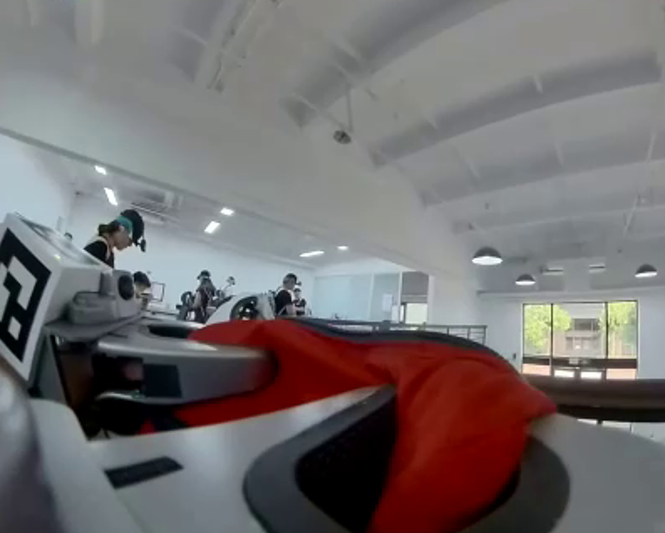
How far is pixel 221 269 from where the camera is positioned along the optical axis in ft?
26.337

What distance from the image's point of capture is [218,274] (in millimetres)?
7972

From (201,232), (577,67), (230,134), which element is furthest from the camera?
(201,232)

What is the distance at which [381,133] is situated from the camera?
3635 millimetres

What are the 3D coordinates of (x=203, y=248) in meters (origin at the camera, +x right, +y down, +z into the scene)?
(-3.927, -0.511, 7.749)

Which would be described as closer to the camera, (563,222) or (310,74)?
(310,74)

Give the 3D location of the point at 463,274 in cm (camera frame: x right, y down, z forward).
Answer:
(359.6, 22.2, 638.4)

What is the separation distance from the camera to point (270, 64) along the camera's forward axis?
2.603 metres

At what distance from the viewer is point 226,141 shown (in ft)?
10.185

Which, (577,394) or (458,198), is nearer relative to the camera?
(577,394)

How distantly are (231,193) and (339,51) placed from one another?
2099mm

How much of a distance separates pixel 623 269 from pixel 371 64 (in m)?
7.171

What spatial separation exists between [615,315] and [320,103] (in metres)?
8.447

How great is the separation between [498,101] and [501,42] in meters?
0.887

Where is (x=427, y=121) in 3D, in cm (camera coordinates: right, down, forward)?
(122.6, -205.2, 305.9)

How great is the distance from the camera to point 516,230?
4.857 meters

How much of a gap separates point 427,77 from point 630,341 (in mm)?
7979

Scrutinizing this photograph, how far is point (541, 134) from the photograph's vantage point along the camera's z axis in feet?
8.398

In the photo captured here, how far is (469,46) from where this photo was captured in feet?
6.049

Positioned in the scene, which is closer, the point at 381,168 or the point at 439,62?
the point at 439,62

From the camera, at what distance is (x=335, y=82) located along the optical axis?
2.774 m

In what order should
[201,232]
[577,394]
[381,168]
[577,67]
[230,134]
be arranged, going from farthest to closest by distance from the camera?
[201,232], [381,168], [230,134], [577,67], [577,394]

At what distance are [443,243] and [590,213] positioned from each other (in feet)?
11.185
